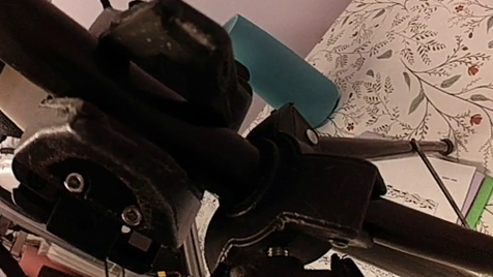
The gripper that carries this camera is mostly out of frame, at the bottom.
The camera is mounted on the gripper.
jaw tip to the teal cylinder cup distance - 44.8 centimetres
